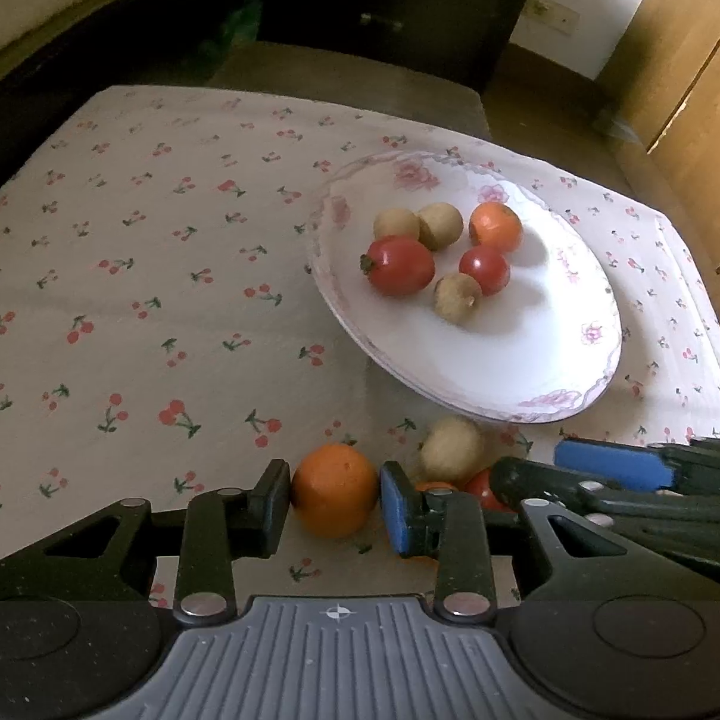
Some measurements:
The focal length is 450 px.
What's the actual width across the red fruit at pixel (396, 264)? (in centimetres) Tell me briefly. Best guess: 3.4 centimetres.
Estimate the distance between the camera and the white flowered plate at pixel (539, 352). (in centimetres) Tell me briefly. Estimated at 23.2 centimetres.
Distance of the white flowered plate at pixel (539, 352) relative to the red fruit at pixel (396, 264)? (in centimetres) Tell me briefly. ~9.6 centimetres
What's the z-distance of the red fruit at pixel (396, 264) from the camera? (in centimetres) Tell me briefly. It's roughly 21.1 centimetres from the lens.
